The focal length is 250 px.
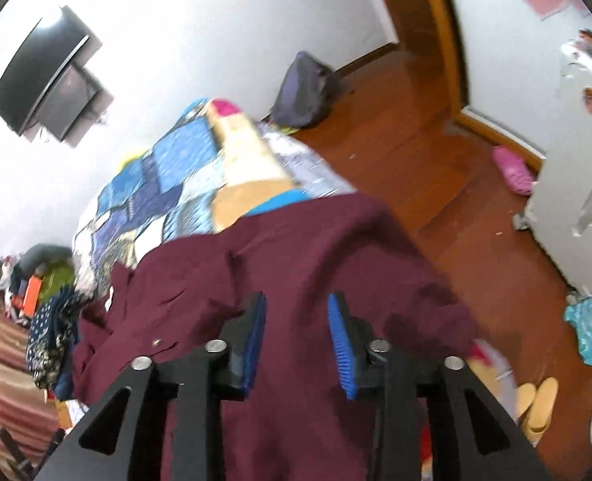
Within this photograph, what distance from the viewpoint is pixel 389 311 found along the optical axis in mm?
179

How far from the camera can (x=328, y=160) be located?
113.3 centimetres

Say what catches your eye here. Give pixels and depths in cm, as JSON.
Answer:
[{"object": "wooden floor", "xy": [442, 165], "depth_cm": 82.5}, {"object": "blue patchwork quilt", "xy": [165, 181], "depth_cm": 63.2}]

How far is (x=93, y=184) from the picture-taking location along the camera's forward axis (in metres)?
1.193

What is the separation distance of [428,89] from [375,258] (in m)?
1.398

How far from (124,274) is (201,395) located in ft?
1.252

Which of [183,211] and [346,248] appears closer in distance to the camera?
[346,248]

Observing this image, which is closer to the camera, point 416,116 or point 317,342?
point 317,342

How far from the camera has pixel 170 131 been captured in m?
0.676

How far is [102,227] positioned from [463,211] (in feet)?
3.947

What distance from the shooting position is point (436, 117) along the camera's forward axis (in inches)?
37.28

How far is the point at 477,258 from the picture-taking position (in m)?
0.620

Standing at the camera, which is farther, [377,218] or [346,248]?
[377,218]

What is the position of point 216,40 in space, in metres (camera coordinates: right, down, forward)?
(-0.456, -1.148, 1.023)

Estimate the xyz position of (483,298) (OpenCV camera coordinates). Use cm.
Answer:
(55.1, 17.2, 56.0)

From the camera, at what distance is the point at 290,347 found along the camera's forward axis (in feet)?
0.556

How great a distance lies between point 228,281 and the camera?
22.8cm

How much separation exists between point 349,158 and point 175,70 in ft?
3.618
